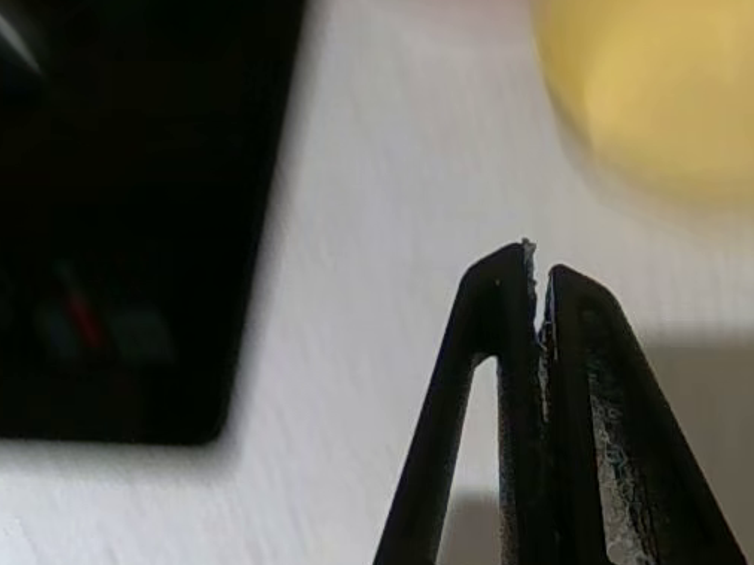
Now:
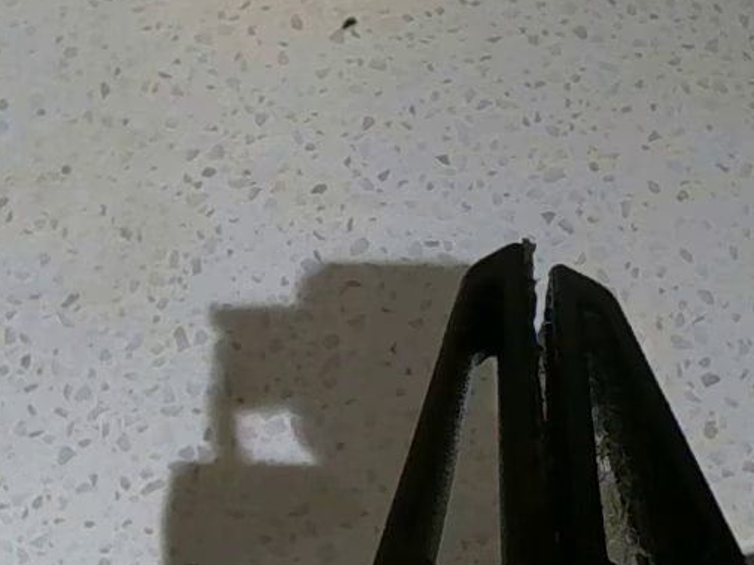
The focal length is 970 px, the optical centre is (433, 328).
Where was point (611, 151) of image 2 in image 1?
out of view
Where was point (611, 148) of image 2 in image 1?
out of view
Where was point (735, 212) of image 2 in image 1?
out of view
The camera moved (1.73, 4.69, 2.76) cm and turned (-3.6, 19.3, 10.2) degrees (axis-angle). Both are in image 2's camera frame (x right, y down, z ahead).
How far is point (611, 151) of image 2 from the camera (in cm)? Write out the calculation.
In image 1: out of view, so can't triangulate
Depth by eye ~ 26.7 cm
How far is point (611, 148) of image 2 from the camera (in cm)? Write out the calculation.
In image 1: out of view, so can't triangulate
Depth by eye ~ 26.8 cm
